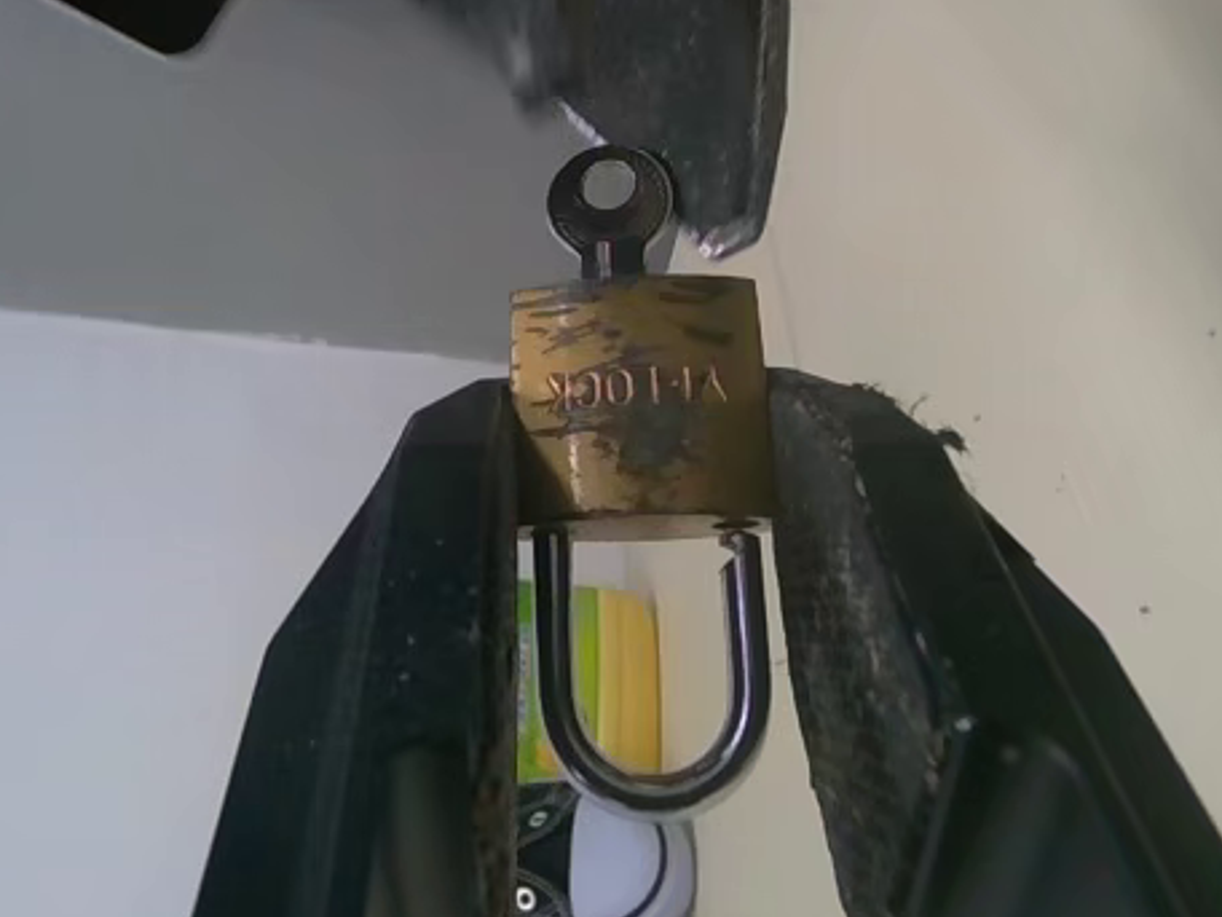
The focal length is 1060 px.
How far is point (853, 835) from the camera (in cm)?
7.2
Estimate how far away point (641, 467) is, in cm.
8.9
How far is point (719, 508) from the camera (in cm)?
8.8
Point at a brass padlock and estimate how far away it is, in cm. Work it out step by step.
Pixel: (639, 371)
Edge pixels: (618, 150), (672, 815)
Size in pixels = sqrt((672 - 618)^2 + (815 - 150)^2) = 667 px
Physical size: about 6.3 cm
Distance = focal length * physical size / size in pixels = 1060 * 6.3 / 667 = 10.0 cm
